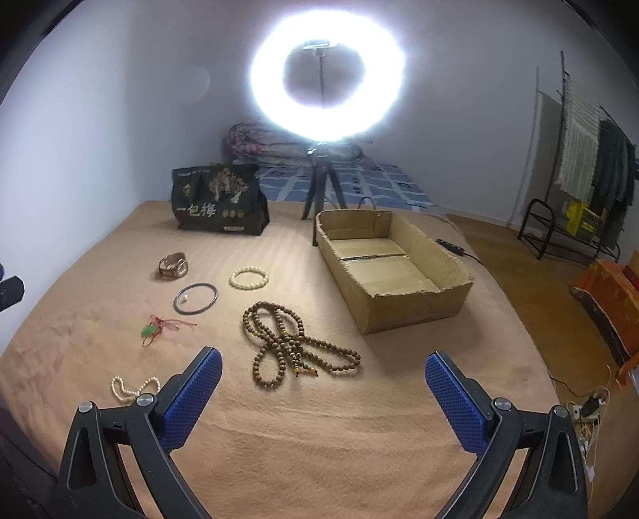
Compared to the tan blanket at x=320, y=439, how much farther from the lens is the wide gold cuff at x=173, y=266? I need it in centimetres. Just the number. 20.5
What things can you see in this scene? Ring light, tripod, black bag, cardboard box, beads, bracelets, clothes rack, gripper jaws
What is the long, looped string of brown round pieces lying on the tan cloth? A string of beads
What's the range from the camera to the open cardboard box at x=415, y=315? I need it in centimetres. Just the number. 28.9
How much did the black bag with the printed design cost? The photo doesn't show its price, so I can't tell.
